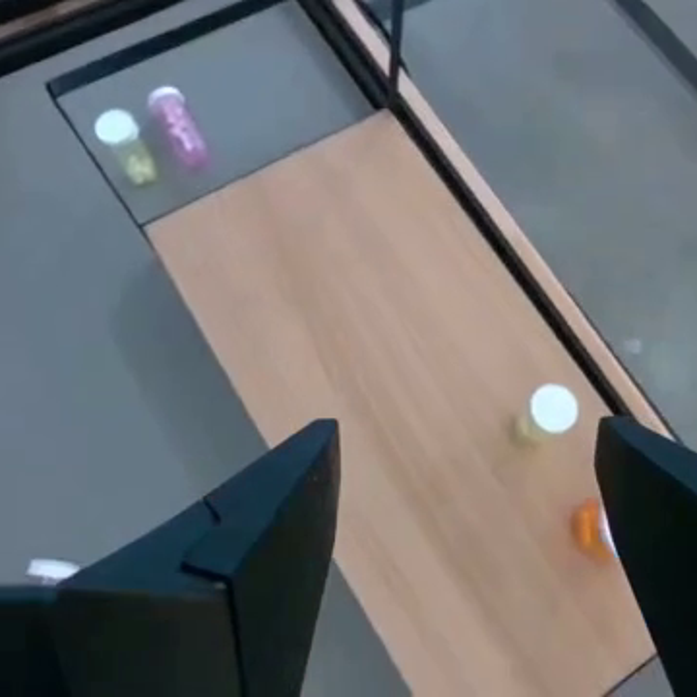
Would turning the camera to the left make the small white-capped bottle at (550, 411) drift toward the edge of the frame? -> yes
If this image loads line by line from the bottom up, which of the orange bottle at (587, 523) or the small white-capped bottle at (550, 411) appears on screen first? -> the orange bottle
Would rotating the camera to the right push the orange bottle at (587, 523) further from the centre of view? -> no
